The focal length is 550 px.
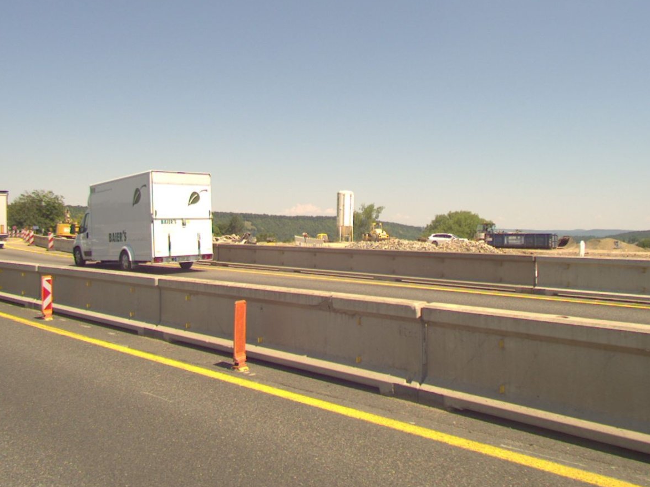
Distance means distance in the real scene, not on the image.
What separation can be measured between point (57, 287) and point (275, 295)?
4.38 metres

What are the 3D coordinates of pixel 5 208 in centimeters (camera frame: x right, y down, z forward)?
(-2184, -231, 3720)

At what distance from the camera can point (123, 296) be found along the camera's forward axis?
7850 mm

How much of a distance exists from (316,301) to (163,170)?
7.15m

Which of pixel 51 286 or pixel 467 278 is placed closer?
pixel 51 286

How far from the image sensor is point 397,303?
10443mm

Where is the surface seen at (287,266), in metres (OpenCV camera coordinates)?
(-1.19, 0.70, 17.39)

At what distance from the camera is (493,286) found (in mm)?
12247

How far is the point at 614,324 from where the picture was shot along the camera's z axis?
27.0 ft

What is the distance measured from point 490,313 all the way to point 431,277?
14.3ft

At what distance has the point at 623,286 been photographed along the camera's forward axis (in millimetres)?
10538

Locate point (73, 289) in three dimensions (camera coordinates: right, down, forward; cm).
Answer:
(-414, 74, 905)

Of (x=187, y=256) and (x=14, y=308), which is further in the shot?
(x=187, y=256)

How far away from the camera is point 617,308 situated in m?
9.67

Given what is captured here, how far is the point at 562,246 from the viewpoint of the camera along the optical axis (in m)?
58.0

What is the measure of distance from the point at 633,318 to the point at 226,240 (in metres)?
11.6

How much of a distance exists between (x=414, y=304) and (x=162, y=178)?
8.76m

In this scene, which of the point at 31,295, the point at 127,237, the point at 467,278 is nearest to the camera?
the point at 31,295

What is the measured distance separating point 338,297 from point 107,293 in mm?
4706

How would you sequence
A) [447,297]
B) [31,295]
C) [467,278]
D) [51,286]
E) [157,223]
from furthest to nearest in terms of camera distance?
[157,223] > [467,278] > [447,297] > [31,295] > [51,286]

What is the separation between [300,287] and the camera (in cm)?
1349

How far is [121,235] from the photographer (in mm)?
17658

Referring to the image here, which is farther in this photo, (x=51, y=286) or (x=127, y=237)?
(x=127, y=237)
